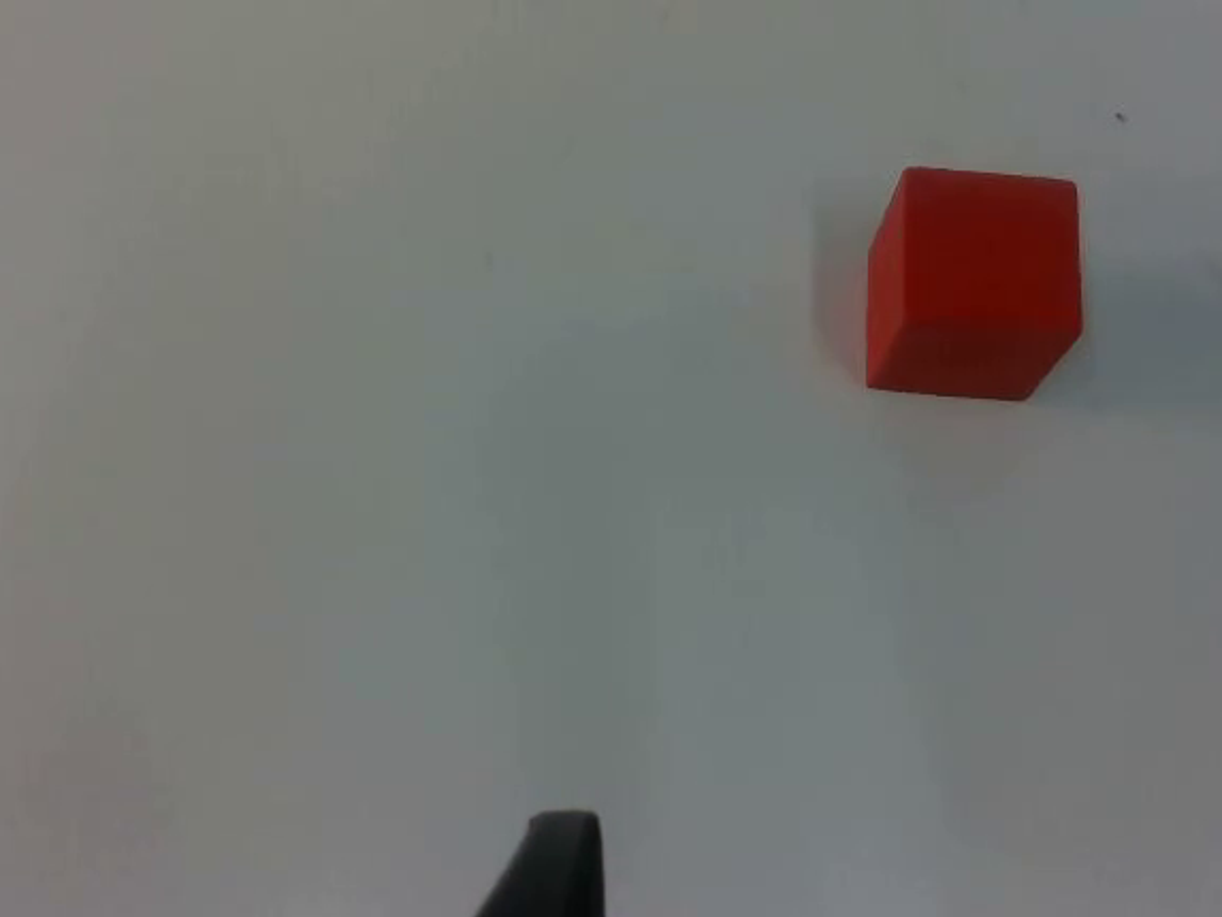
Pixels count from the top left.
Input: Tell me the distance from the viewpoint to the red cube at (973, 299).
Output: 35.2 centimetres
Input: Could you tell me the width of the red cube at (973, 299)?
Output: 6.4 centimetres
